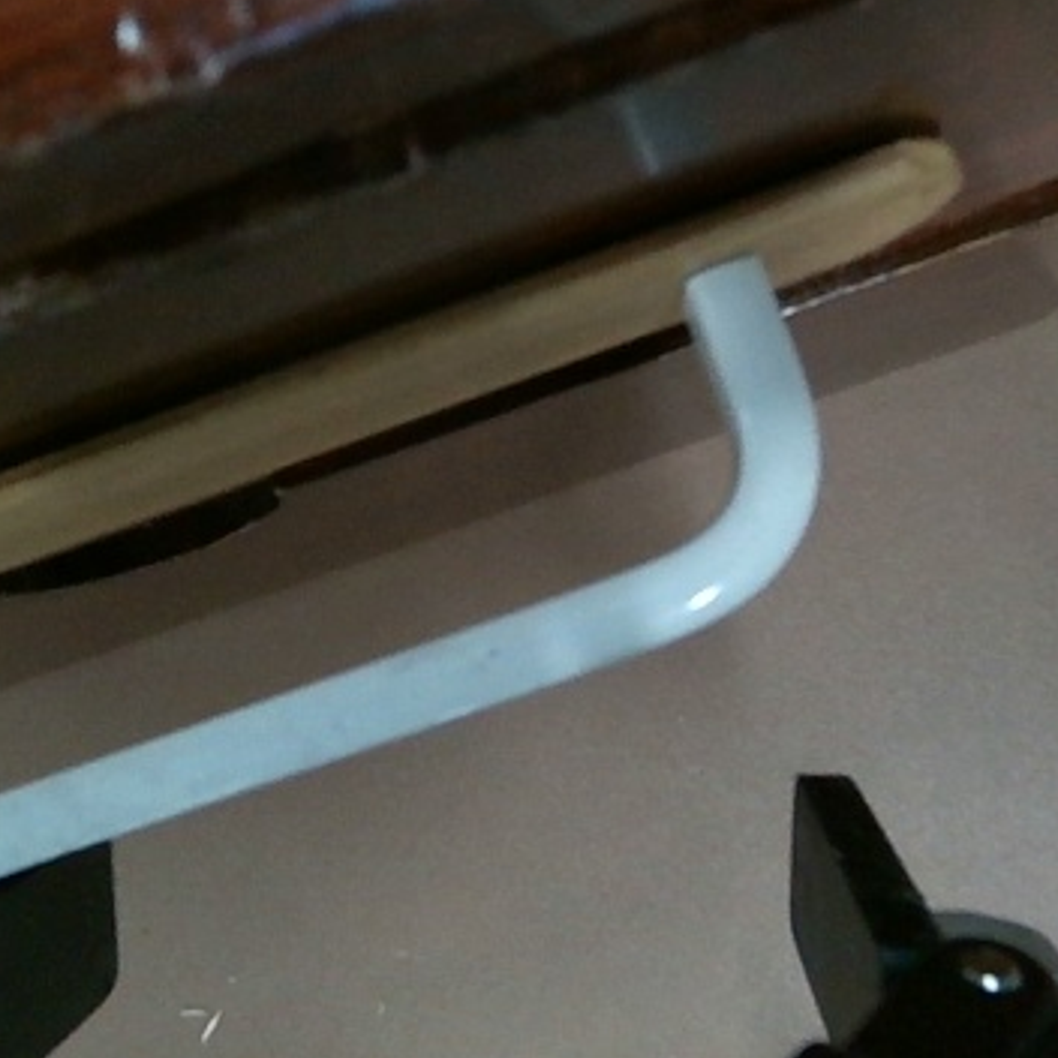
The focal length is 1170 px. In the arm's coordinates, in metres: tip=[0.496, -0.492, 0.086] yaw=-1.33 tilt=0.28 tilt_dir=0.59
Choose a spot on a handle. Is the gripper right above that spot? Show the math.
Handle: pixel (455, 671)
Where the gripper would land: (523, 752)
Gap right in the image ≈ 0.011 m (measured in the arm's xy plane; from this camera angle, the point appears left of the landing spot)
Gap up in the image ≈ 0.026 m
Image right, in the arm's axes = (cos(yaw), sin(yaw)) = (cos(-1.33), sin(-1.33)) = (0.238, -0.971)
Image up, in the arm's axes = (-sin(yaw), cos(yaw)) = (0.971, 0.238)
Move = gap right * image right + gap up * image up = 0.011 * (0.238, -0.971) + 0.026 * (0.971, 0.238) = (0.028, -0.004) m
Target = tip + move = (0.496, -0.492) + (0.028, -0.004) = (0.524, -0.496) m
Distance to move = sqrt(0.028^2 + (-0.004)^2) = 0.028 m
Lined up (within 0.02 m)? 0.028 >= 0.02, so no
